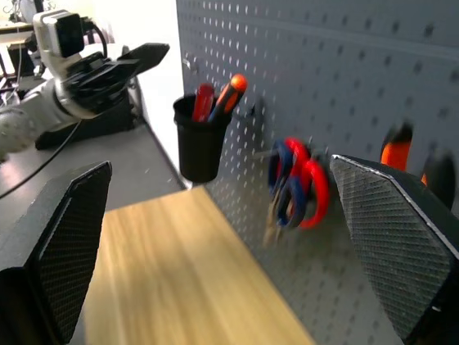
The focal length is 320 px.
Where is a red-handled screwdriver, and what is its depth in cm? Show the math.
Location: (232, 93)
Edges: (217, 115), (244, 76)
Span in pixels = √((244 − 217)² + (115 − 76)²) = 47 px
Physical span ≈ 6.0 cm
Depth = focal length × physical span ÷ span in pixels = 320 × 6.0 ÷ 47 = 40.9 cm
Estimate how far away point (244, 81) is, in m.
0.39
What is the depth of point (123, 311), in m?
0.48
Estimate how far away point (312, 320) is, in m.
0.40
